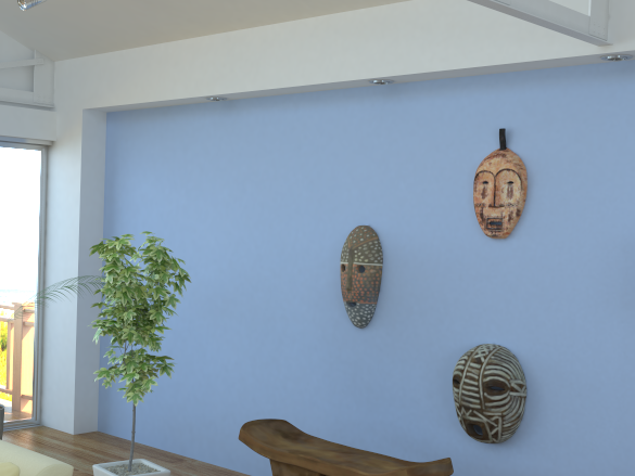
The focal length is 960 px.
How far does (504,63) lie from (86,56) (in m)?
3.14

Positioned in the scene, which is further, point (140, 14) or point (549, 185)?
point (140, 14)

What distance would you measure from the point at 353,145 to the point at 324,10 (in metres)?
0.71

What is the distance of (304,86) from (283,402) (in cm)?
176

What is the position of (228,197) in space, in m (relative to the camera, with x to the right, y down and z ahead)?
(-0.53, -0.24, 5.72)

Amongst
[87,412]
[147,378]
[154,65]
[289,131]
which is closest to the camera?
[147,378]

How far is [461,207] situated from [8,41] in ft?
11.3

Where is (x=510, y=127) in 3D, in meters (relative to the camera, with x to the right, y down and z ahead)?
(0.88, -0.51, 4.52)

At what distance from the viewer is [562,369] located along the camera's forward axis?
4335 millimetres

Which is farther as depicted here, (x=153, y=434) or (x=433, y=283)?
(x=153, y=434)

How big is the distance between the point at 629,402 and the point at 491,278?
2.72 ft

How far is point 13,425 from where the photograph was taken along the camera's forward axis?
21.3ft

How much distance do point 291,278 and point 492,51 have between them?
1731mm

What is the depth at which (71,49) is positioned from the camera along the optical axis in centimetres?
630

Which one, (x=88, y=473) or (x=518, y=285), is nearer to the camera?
(x=518, y=285)

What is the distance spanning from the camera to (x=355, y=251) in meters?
4.97

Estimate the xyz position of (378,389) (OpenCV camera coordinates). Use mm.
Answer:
(311, 783, 4984)

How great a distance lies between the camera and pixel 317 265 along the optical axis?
5.26 metres

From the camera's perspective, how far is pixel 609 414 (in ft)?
13.8

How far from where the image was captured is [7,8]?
5945 millimetres

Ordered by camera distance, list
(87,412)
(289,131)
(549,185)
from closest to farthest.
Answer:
(549,185)
(289,131)
(87,412)

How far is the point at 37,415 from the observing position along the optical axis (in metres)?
6.62

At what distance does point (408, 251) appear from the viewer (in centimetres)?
488
